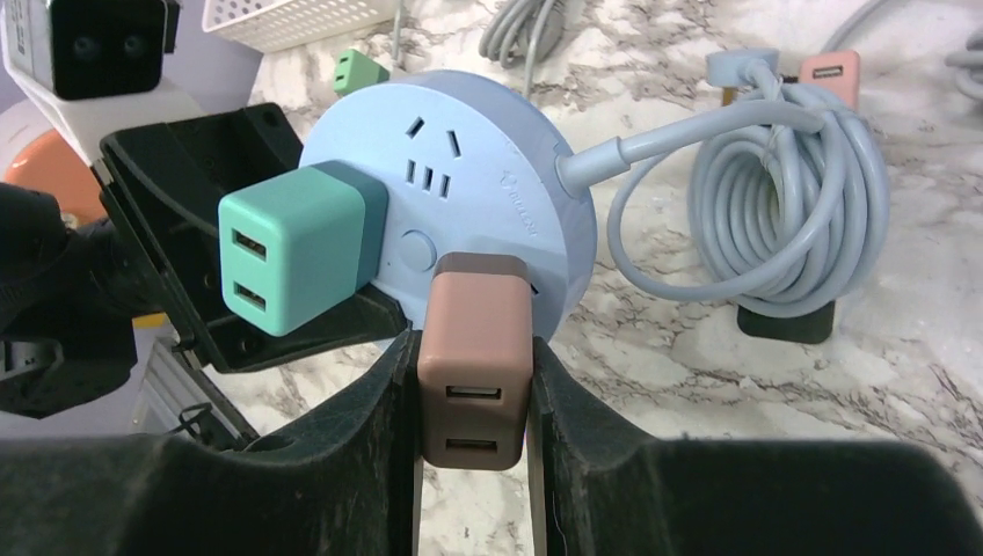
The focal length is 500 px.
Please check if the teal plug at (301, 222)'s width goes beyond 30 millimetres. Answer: yes
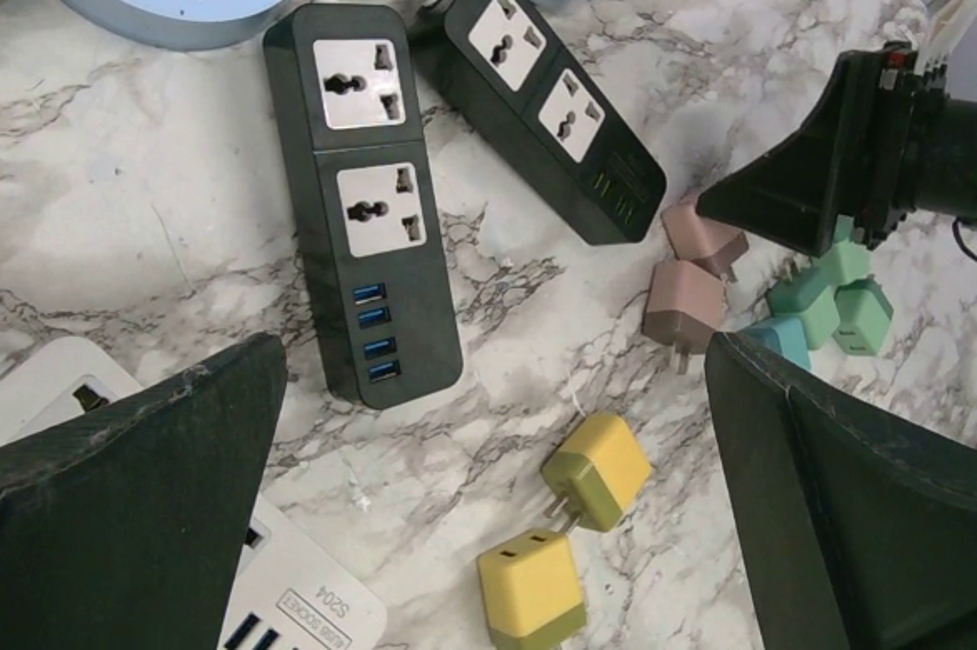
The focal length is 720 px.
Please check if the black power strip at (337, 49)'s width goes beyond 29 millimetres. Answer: yes
